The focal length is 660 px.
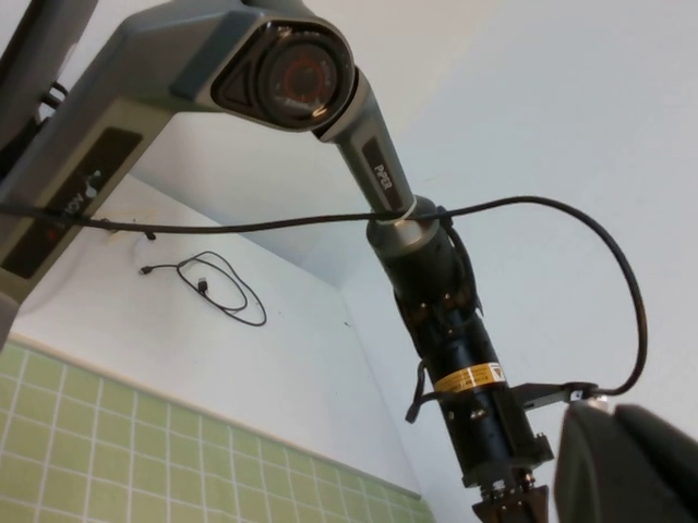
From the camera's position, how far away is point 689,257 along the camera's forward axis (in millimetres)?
786

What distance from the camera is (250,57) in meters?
0.35

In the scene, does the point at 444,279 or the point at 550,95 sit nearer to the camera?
the point at 444,279

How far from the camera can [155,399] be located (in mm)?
777

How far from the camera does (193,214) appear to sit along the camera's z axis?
4.426ft

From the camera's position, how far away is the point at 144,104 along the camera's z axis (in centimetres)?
36.1

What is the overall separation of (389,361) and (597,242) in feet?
1.50

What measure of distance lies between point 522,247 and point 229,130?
0.64m

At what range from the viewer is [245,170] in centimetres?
139.3

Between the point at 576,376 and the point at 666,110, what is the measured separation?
1.253ft

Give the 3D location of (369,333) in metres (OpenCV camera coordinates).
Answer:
(0.044, 0.117, 1.328)

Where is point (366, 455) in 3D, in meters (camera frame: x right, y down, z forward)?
(0.029, 0.262, 0.963)

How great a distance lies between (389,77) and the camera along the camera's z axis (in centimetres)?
138.1

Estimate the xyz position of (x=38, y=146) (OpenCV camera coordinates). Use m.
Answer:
(-0.170, -0.071, 0.368)

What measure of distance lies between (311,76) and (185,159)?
3.337ft

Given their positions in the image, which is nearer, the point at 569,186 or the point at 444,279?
the point at 444,279

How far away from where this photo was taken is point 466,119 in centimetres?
131.5

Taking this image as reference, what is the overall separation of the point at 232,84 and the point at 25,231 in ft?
0.50

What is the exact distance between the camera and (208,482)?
710 mm

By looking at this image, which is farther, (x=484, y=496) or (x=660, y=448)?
(x=484, y=496)

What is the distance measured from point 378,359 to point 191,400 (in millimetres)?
509

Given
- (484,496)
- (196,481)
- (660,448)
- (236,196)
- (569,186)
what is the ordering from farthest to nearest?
1. (236,196)
2. (569,186)
3. (196,481)
4. (484,496)
5. (660,448)

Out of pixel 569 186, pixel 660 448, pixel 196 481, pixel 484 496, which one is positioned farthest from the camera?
pixel 569 186
